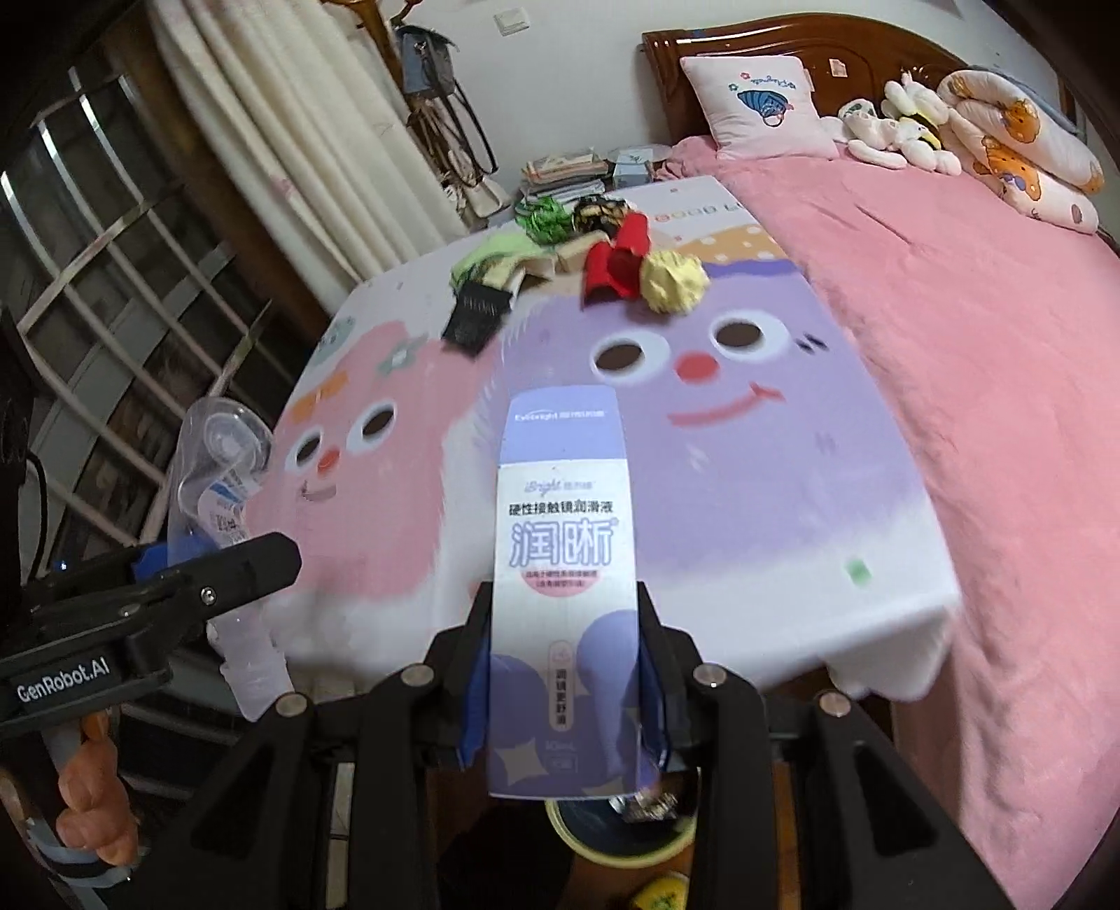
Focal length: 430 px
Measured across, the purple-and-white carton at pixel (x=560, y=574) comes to 0.034 m.
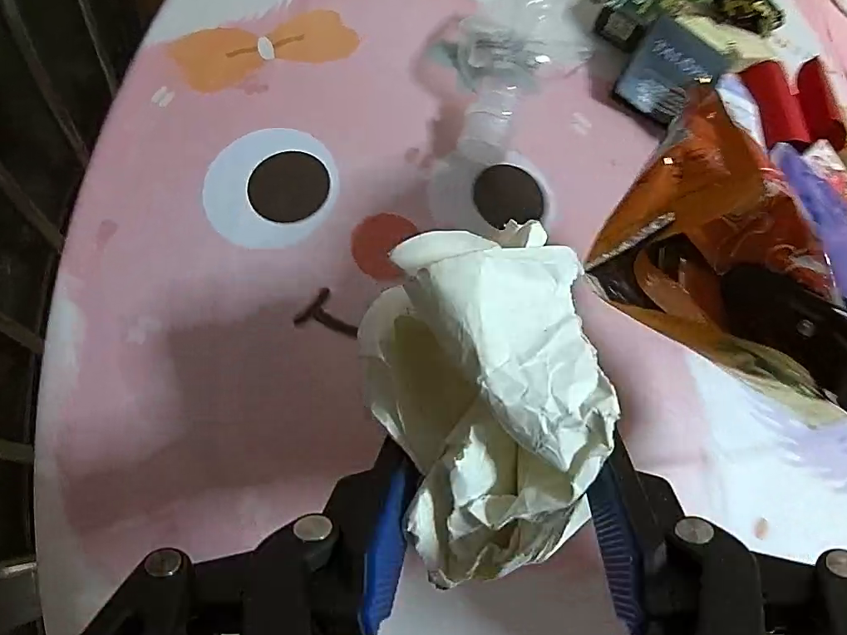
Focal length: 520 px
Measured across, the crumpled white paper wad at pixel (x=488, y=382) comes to 0.045 m.
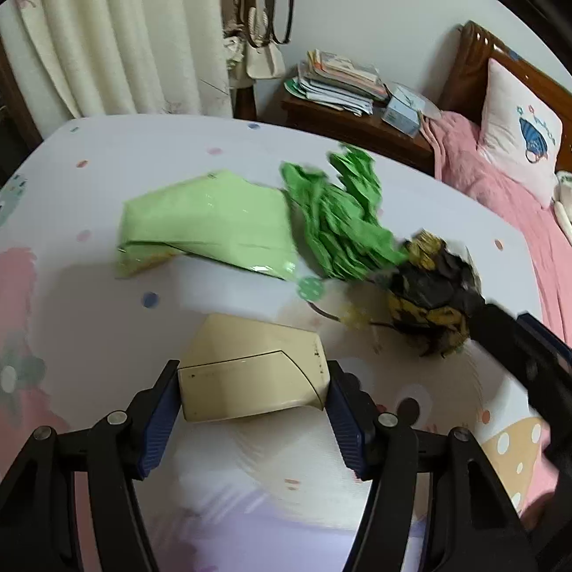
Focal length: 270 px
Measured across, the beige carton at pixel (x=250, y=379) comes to 0.039 m.
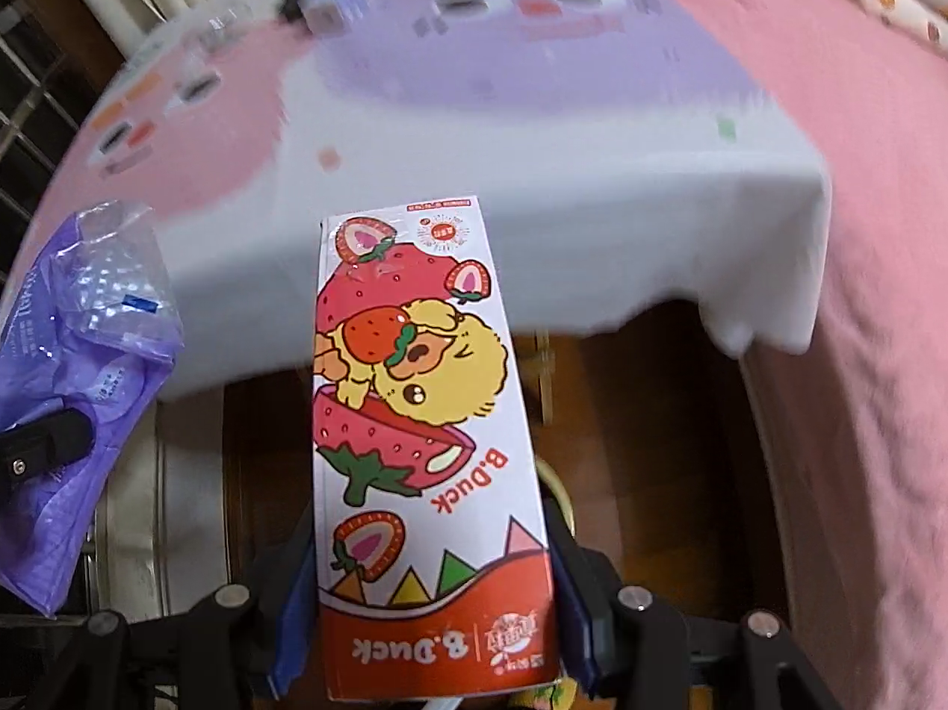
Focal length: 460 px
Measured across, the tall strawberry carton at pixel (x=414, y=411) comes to 0.049 m.
